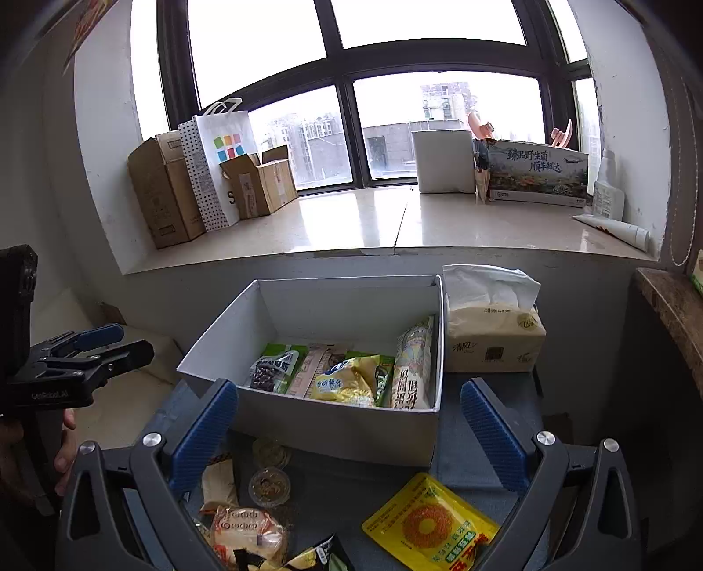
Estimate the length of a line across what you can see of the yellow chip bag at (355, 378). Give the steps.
Real size ≈ 6.0 cm
Opposite edges: (323, 373), (375, 381)
Apparent size = √((375 - 323)² + (381 - 373)²) = 53 px
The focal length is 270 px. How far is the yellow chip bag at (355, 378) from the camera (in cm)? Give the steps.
Distance from the camera = focal length × real size / apparent size = 270 × 6.0 / 53 = 30.6 cm
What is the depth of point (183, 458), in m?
0.06
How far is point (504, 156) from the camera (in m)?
0.50
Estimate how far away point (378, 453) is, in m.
0.24
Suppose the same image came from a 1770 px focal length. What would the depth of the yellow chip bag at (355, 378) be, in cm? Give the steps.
Distance from the camera = focal length × real size / apparent size = 1770 × 6.0 / 53 = 200.4 cm
